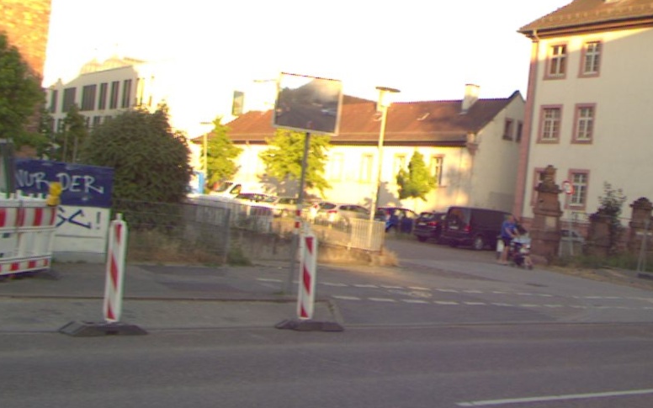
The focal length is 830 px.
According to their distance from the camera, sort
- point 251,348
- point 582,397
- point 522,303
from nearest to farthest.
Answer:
point 582,397, point 251,348, point 522,303

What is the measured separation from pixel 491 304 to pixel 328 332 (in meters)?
5.79

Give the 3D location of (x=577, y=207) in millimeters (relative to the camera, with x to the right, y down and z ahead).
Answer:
(12960, 167, 41493)

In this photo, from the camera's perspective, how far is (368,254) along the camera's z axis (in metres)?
23.2

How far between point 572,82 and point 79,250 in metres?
33.4

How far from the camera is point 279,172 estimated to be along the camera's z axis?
54.1 m

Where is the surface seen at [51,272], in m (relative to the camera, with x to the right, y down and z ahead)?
(-3.96, 0.99, 12.64)

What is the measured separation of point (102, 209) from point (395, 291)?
5554mm

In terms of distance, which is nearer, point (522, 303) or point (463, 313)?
point (463, 313)

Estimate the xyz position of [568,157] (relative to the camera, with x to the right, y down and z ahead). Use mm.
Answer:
(12692, -2329, 42357)

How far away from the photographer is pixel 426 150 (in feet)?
170

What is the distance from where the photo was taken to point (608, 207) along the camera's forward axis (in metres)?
33.6

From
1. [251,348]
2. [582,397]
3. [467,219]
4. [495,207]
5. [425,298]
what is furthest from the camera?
[495,207]

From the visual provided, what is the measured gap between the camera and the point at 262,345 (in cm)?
935

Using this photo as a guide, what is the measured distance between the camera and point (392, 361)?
8.96m

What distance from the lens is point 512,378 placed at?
27.4 ft

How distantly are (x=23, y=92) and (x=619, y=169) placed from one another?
2954 cm

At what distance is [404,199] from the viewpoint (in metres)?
43.8

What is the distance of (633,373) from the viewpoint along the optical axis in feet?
30.8

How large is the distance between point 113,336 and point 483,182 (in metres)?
41.3

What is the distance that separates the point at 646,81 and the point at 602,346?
30.4 metres

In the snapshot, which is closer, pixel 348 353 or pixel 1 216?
pixel 348 353

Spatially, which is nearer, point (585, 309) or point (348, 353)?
point (348, 353)
